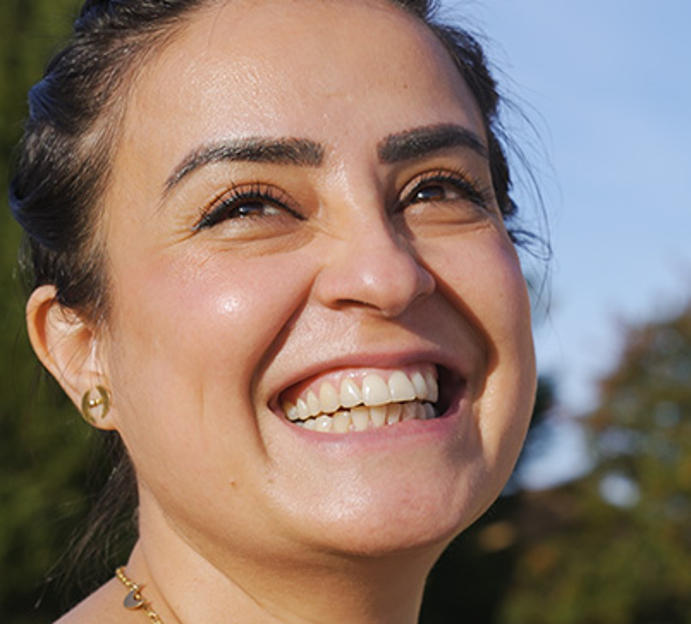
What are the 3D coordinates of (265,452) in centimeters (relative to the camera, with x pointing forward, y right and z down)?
(142, -9, 16)

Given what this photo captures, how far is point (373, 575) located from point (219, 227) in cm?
44

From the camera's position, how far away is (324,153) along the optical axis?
1.47 metres

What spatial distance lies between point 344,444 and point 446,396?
0.17 m

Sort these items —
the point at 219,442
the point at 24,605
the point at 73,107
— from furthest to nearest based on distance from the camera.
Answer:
the point at 24,605 → the point at 73,107 → the point at 219,442

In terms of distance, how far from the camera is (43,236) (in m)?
1.74

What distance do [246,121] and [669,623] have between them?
36.1 feet

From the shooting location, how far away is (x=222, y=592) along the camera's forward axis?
5.07ft

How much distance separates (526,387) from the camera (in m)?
1.57

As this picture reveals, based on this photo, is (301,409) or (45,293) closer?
(301,409)

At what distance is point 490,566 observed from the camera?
1026cm

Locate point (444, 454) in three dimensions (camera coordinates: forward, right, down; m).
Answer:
(1.44, 0.11, 0.16)

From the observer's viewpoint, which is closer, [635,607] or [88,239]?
[88,239]

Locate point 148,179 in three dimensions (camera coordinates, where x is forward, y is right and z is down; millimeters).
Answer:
(1539, -236, -159)

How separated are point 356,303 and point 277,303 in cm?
9

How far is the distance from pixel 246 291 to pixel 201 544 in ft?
1.07

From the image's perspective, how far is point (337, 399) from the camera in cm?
143

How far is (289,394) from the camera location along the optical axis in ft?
4.77

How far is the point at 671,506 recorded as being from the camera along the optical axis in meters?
11.4

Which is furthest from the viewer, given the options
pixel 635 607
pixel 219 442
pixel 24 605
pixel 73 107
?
pixel 635 607

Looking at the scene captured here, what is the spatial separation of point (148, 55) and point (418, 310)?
485 millimetres

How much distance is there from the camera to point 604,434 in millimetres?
11829

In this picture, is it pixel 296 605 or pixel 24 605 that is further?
pixel 24 605
